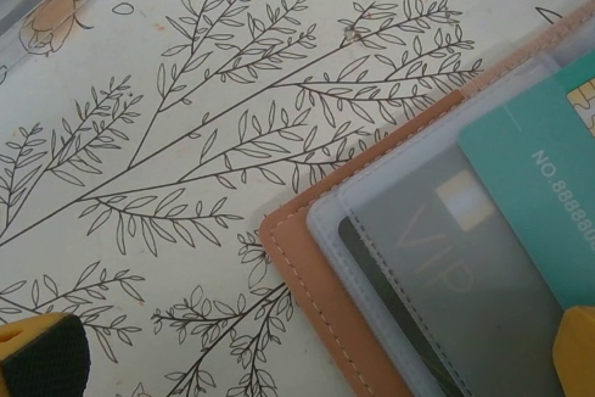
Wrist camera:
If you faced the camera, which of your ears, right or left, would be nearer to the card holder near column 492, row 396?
Left

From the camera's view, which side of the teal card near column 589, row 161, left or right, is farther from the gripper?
Right

